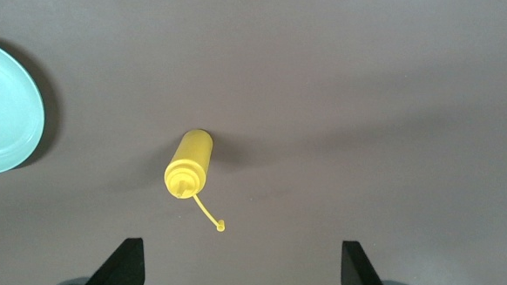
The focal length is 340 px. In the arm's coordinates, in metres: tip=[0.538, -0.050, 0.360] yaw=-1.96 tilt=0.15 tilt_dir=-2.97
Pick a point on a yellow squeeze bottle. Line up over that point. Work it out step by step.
Yellow squeeze bottle: at (187, 169)
Spot straight below the gripper: (238, 107)
Error right in the image ≈ -0.062 m
Error up in the image ≈ -0.047 m
Image right, in the arm's axes = (cos(yaw), sin(yaw)) = (cos(-1.96), sin(-1.96)) = (-0.379, -0.925)
Image up, in the arm's axes = (-sin(yaw), cos(yaw)) = (0.925, -0.379)
Move = error right × image right + error up × image up = -0.062 × (-0.379, -0.925) + (-0.047) × (0.925, -0.379) = (-0.020, 0.075) m
Goal = tip + move = (0.538, -0.050) + (-0.020, 0.075) = (0.518, 0.025) m
Distance to move = √((-0.020)² + 0.075²) = 0.078 m
Lined up before the move (within 0.02 m)? 0.078 ≥ 0.02, so no
